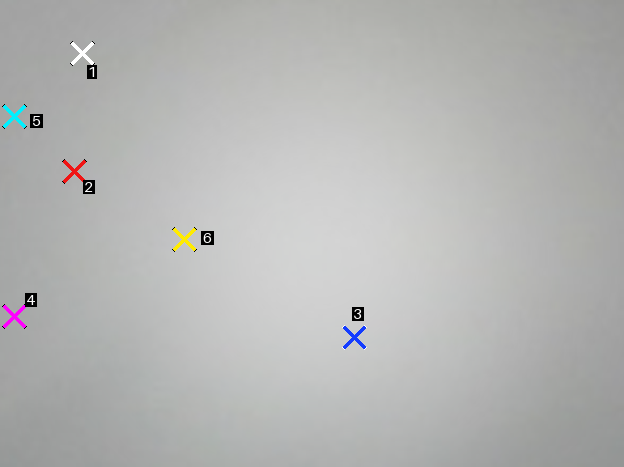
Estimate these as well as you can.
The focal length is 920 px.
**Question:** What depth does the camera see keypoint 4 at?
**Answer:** 19.5cm

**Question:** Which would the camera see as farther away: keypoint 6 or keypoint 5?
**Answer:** Keypoint 5

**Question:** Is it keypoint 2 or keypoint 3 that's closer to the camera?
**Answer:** Keypoint 3

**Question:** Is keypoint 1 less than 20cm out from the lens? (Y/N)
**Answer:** N

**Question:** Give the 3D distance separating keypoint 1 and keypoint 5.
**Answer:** 3.3cm

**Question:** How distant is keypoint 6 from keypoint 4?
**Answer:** 4.2cm

